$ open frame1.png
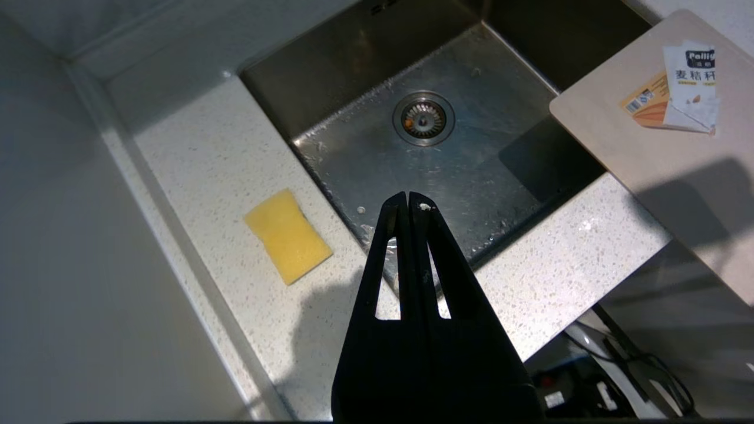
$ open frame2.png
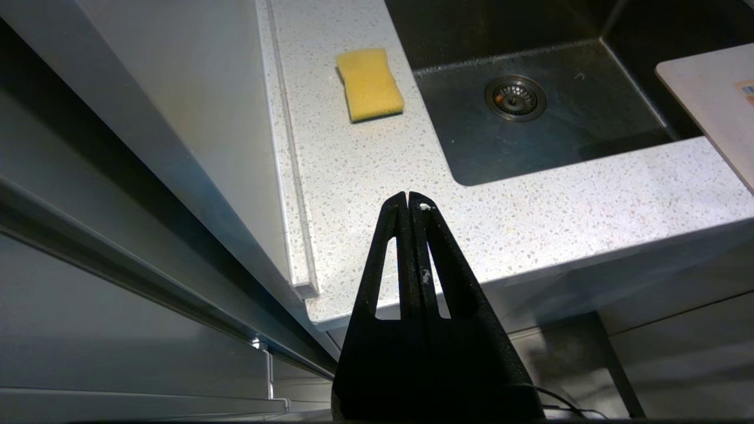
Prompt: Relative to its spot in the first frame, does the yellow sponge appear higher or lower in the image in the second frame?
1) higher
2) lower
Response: 1

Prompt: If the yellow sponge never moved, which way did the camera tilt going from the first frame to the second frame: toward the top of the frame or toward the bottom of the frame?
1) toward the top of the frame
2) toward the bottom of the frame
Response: 2

